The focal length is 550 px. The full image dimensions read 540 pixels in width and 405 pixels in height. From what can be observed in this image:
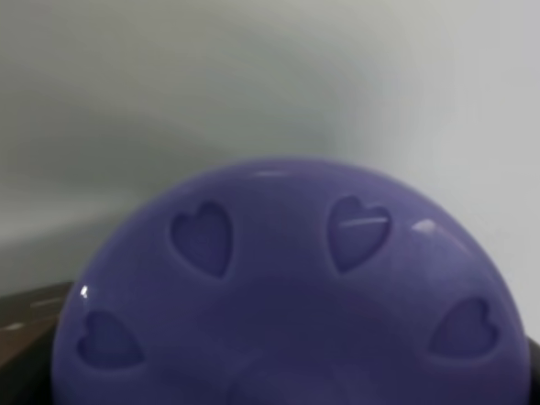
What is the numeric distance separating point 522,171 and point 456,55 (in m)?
0.041

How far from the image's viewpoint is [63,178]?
15.5 centimetres

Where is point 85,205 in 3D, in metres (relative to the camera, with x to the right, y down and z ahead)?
(-0.052, 0.001, 0.156)

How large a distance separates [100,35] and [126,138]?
29mm

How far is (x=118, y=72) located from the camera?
15.4 cm

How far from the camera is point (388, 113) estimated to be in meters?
0.164

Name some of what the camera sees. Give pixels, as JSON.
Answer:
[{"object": "lid", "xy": [292, 301]}]

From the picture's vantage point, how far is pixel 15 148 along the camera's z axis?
0.152 meters

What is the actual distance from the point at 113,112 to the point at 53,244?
0.133 ft

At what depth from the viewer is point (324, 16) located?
0.526ft

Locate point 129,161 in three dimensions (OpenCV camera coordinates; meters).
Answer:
(-0.040, -0.012, 0.156)

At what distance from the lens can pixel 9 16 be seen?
0.492 feet

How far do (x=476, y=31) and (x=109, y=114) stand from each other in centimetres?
10.9

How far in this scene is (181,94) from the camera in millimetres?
157

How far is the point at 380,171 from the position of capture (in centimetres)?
16.1
